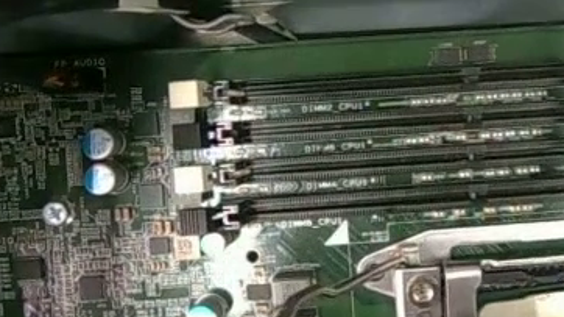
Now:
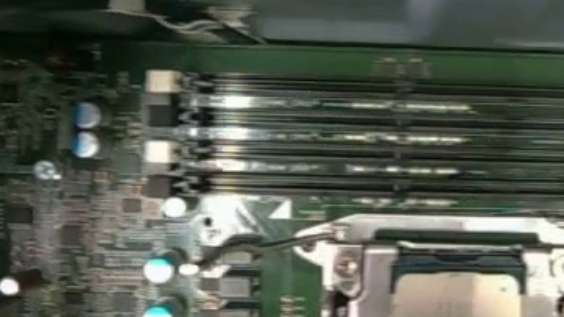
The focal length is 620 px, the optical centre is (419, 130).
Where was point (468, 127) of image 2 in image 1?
[549, 115]
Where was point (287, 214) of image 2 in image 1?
[346, 239]
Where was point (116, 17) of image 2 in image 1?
[124, 18]
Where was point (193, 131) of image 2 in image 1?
[227, 151]
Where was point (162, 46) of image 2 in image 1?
[181, 53]
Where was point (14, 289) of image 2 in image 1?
out of view
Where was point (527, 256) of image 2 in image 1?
out of view
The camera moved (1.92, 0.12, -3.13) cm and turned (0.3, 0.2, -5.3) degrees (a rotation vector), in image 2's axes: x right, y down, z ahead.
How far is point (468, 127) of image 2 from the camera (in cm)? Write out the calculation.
Match in image 1: (549, 115)
Lens distortion: small
Without the rotation = (549, 115) rotated by (-0.3, -0.2, 5.3) degrees = (547, 130)
Disparity in x = 547 - 468 = 79 px
Pixels from centre = 547 - 419 = 128 px
Depth = (focal length * move right - pixels from centre * move ahead) / disparity = (620 * 1.92 - 128 * (-3.13)) / 79 = (1190.4 - (-400.64)) / 79 = 1591.04 / 79 = 20.1 cm
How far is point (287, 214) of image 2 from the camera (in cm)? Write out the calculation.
Match in image 1: (346, 239)
Lens distortion: small
Without the rotation = (346, 239) rotated by (-0.3, -0.2, 5.3) degrees = (334, 235)
Disparity in x = 334 - 287 = 47 px
Pixels from centre = 334 - 419 = -85 px
Depth = (focal length * move right - pixels from centre * move ahead) / disparity = (620 * 1.92 - (-85) * (-3.13)) / 47 = (1190.4 - 266.05) / 47 = 924.35 / 47 = 19.7 cm
